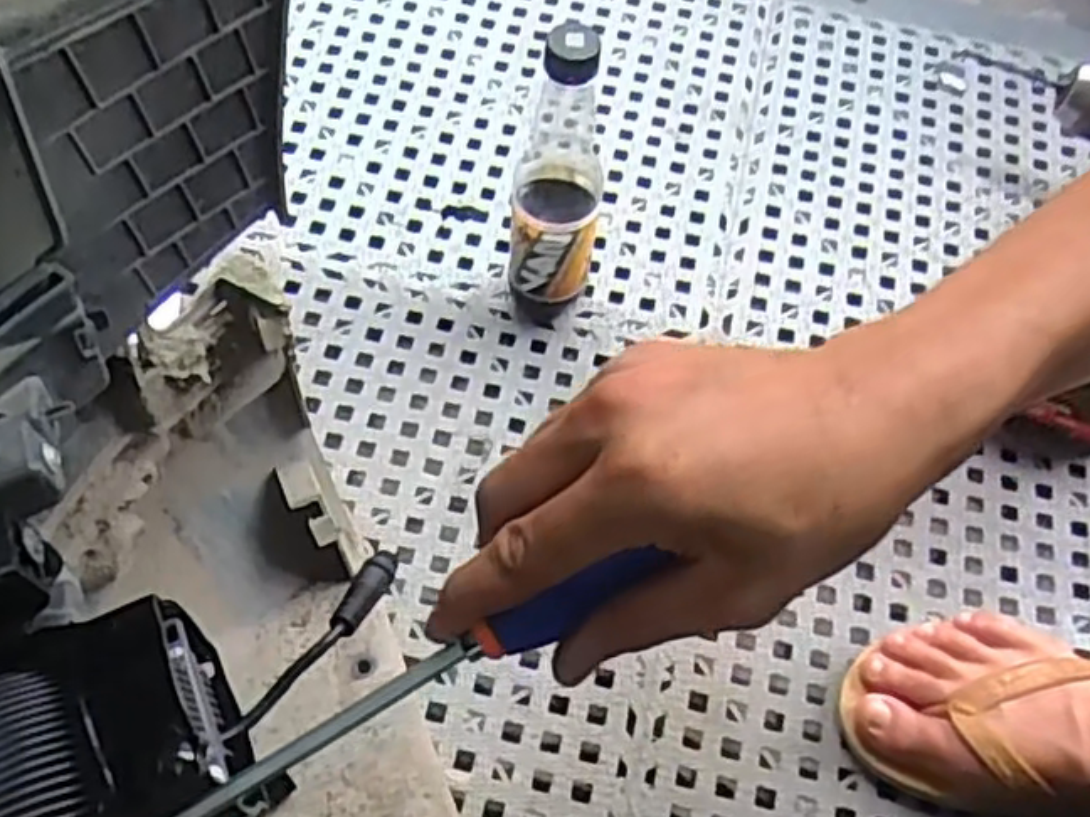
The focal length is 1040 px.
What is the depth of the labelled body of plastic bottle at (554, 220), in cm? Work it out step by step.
Endpoints: (560, 151), (536, 307)
Actual span ~ 10.8 cm
Apparent span = sqrt((560 - 536)**2 + (307 - 151)**2) = 158 px
Depth = focal length * actual span / apparent span = 1040 * 10.8 / 158 = 71.1 cm
